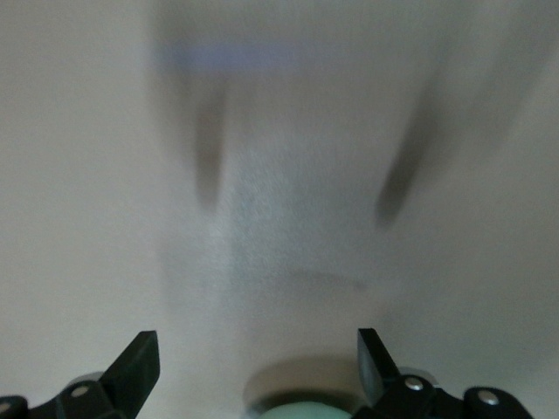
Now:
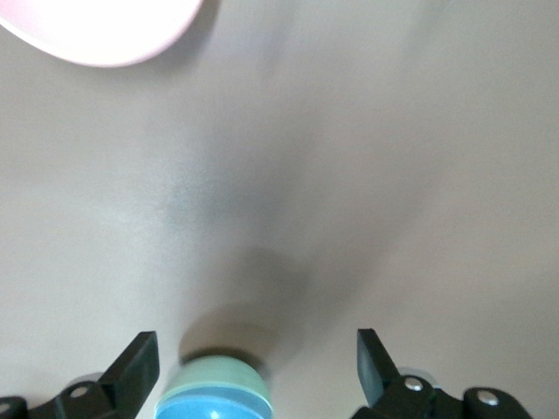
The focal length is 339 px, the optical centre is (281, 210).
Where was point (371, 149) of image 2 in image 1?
out of view
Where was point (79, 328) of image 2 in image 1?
hidden
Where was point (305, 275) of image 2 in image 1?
[418, 270]
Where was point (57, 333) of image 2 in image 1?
hidden
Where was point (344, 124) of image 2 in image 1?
out of view
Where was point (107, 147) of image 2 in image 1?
[34, 91]
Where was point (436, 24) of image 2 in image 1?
out of view
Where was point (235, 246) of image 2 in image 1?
[286, 235]
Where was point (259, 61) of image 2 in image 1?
out of view
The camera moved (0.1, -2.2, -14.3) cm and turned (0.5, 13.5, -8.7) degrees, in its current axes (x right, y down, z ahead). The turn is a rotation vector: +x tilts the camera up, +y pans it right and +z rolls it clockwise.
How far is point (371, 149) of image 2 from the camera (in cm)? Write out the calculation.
Same point in image 1: out of view, so can't triangulate
Estimated depth ≈ 27.8 cm
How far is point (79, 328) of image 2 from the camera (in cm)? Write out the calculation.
Same point in image 1: hidden, so can't triangulate
Estimated depth ≈ 37.7 cm
